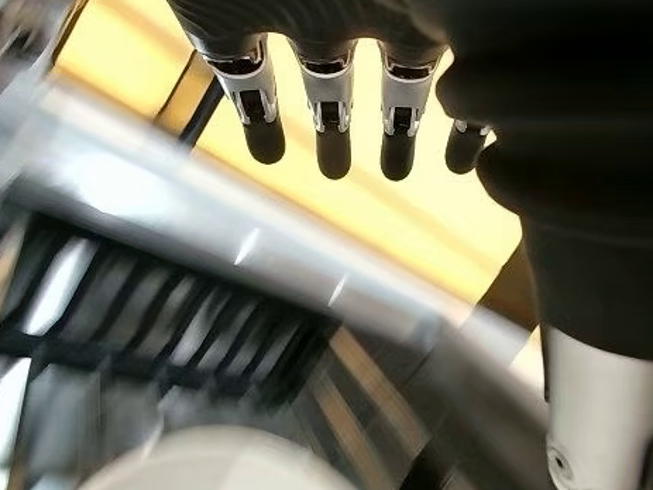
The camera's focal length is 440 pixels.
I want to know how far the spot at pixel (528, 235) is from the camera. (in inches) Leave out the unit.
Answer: 2.5
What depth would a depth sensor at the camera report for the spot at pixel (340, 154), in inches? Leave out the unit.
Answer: 6.8
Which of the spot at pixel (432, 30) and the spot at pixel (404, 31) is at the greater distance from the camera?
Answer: spot at pixel (404, 31)
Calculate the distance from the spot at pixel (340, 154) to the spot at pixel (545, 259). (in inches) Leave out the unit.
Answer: 4.7
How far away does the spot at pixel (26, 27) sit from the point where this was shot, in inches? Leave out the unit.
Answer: 8.7
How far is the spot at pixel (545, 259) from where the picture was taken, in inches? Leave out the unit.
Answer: 2.5
